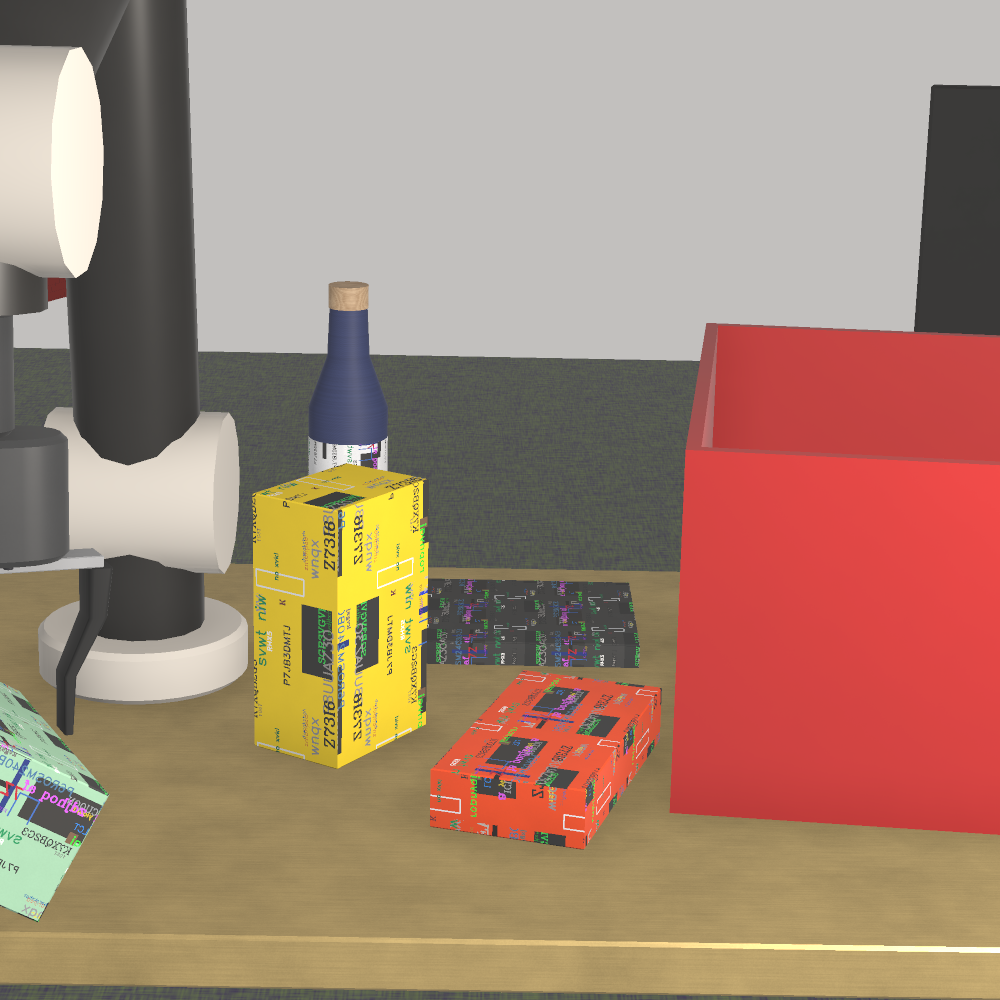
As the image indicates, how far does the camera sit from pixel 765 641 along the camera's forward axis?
129.5 centimetres

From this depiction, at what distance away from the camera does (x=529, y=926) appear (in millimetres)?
1183

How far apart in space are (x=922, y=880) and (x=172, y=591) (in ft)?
1.76

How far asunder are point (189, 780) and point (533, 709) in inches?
8.38

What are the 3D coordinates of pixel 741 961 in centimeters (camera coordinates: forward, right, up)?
(117.0, 12.5, -23.8)

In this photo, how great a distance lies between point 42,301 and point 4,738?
0.676ft

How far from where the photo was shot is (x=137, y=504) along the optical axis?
1.46m

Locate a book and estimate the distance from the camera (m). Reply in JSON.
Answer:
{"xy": [531, 623], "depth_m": 1.608}

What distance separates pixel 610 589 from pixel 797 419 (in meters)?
0.19

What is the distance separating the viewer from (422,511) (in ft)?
4.64

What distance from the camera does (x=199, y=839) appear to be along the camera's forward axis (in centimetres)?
128.0

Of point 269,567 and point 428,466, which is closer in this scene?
point 269,567

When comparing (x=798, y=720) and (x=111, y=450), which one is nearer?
(x=798, y=720)

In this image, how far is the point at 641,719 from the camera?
4.539 feet

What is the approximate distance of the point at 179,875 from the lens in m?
1.23

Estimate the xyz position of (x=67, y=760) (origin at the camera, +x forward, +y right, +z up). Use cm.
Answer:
(107.3, -20.5, -12.3)

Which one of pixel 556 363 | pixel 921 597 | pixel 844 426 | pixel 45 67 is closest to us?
pixel 45 67

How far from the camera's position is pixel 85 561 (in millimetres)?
1109
